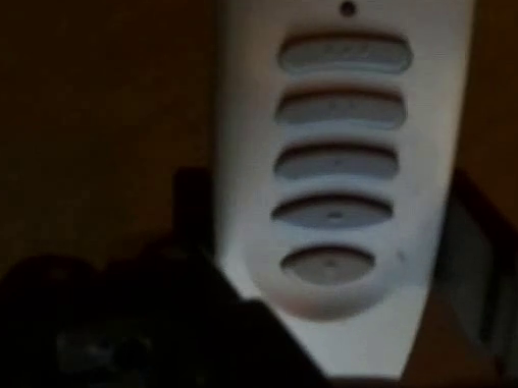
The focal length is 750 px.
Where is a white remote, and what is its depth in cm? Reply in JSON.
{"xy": [346, 19], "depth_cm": 13.0}
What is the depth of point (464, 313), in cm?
14.4
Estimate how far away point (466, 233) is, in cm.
14.3
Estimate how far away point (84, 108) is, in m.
0.23
